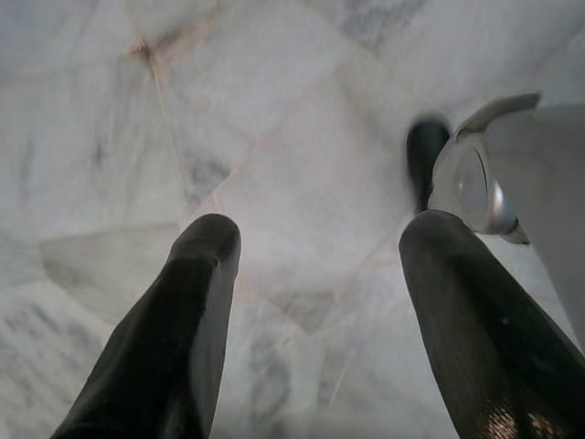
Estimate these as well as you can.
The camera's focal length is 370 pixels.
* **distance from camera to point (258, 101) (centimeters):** 61
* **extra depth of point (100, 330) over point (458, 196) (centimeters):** 49
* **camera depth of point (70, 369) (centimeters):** 84
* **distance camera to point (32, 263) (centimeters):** 80
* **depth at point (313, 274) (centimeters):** 67
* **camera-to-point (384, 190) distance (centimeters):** 61
